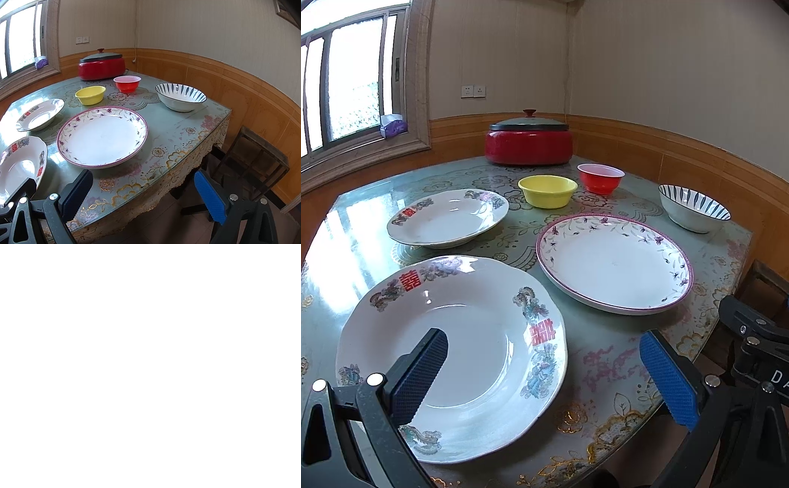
**Question:** Does the camera see pixel [143, 133] at a greater distance than the tabletop at [166, 121]? True or false?
**Answer:** False.

**Question:** Does the camera see pixel [216, 68] at a greater distance than pixel [111, 135]? True or false?
**Answer:** True.

**Question:** Does the camera see pixel [159, 109] at a greater distance than pixel [207, 142]? True or false?
**Answer:** True.

**Question:** Does the camera see pixel [109, 43] at a greater distance than pixel [164, 216]? True or false?
**Answer:** True.

**Question:** Estimate how far the tabletop at [166, 121] lies from pixel [207, 142] in the physical scene. Roughly is fine. Tell me briefly.
**Answer:** Somewhere around 0.14 m.

**Question:** Give an estimate of the distance between pixel [164, 216] and pixel [109, 43]. Roughly is fine. Tell me briefly.
**Answer:** approx 2.00 m

